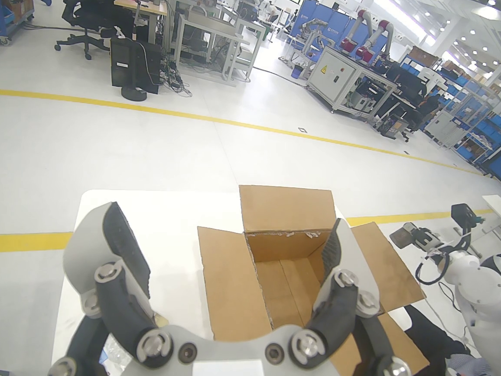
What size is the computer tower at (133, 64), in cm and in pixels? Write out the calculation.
True size ≈ 47.4 cm
Endpoints: (111, 63), (160, 67)
Apparent size = sqrt((160 - 111)^2 + (67 - 63)^2) = 49 px
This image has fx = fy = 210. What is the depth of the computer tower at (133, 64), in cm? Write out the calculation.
Distance = focal length * true size / apparent size = 210 * 47.4 / 49 = 203.1 cm
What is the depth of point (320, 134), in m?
3.169
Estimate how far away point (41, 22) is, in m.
2.570
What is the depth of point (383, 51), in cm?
382.4
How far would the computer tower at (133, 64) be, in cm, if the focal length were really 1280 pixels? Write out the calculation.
Distance = focal length * true size / apparent size = 1280 * 47.4 / 49 = 1238.2 cm
